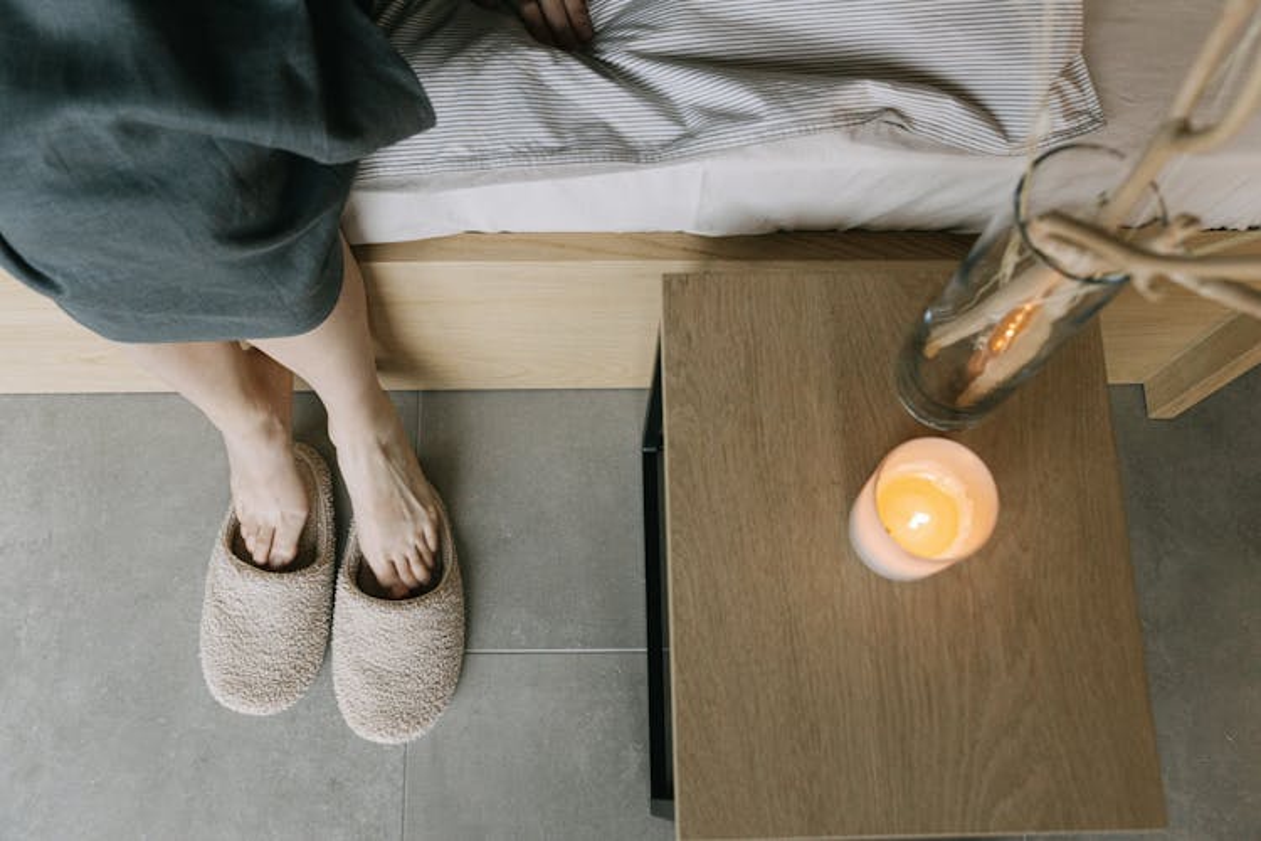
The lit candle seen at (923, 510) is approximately 3.0 inches in width.
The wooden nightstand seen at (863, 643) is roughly 12.2 inches across.
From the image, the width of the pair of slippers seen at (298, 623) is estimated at 8.5 inches.
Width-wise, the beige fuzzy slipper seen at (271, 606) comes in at 4.1 inches.
